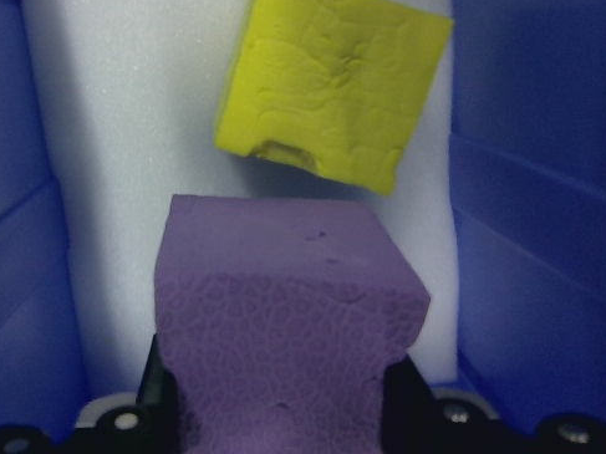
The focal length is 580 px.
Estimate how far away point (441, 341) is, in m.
0.262
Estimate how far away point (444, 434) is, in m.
0.105
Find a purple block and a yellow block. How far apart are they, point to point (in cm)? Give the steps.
Purple block: at (289, 299), depth: about 13.0 cm
Yellow block: at (336, 65), depth: about 18.5 cm
Offset across the image: about 6.5 cm
Depth offset = 18.5 - 13.0 = 5.5 cm
Straight-line distance = sqrt(offset across the image^2 + depth offset^2) = sqrt(6.5^2 + 5.5^2) = 8.5 cm
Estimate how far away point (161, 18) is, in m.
0.232
